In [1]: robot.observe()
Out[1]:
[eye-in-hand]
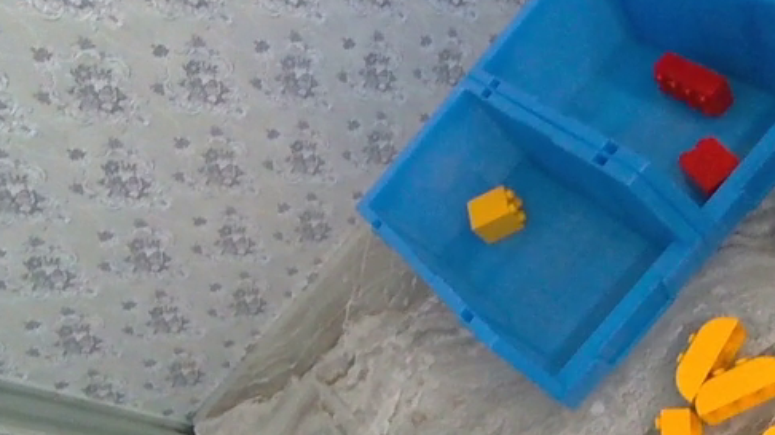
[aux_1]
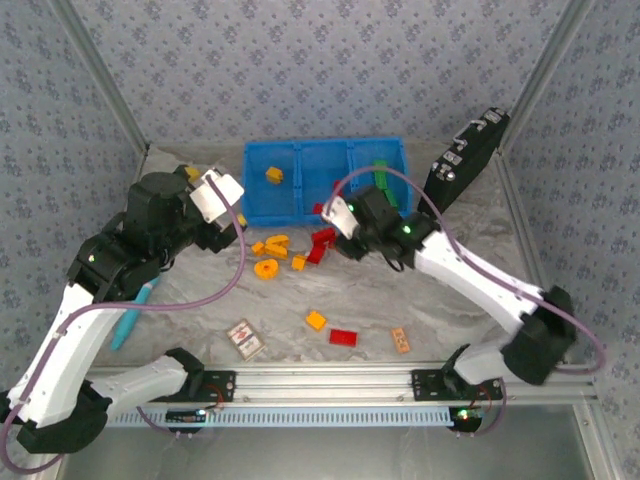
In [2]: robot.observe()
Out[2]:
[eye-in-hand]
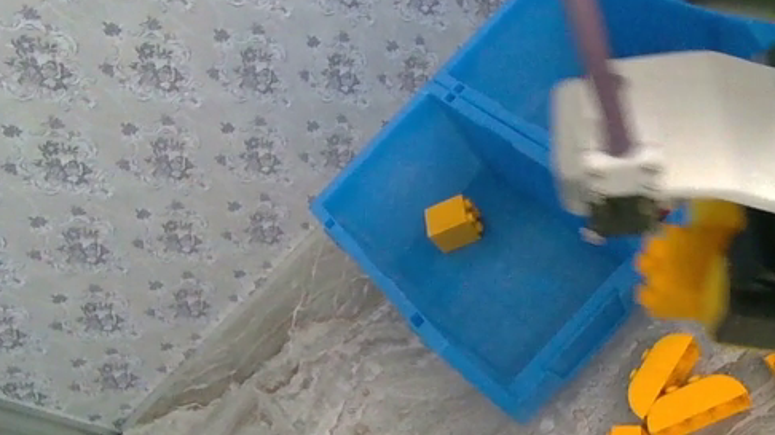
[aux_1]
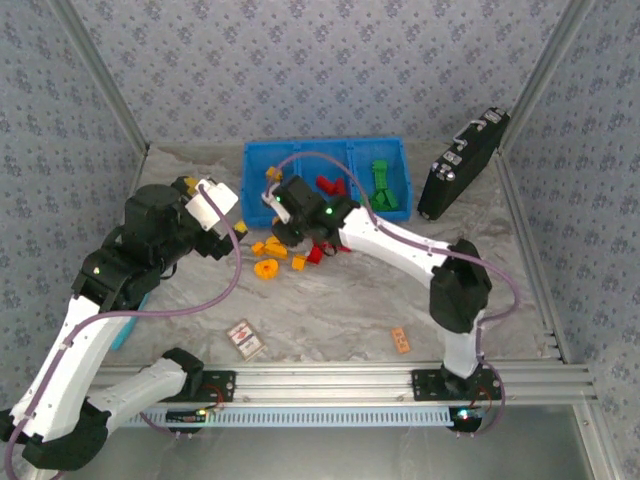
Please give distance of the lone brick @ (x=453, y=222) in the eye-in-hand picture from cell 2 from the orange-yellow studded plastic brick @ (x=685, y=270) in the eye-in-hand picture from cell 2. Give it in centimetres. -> Best guess: 32.3 centimetres.
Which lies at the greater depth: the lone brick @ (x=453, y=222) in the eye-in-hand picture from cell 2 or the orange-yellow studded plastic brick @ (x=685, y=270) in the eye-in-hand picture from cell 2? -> The lone brick sits farther back.
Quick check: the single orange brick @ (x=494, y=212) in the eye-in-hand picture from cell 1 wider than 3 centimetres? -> Yes
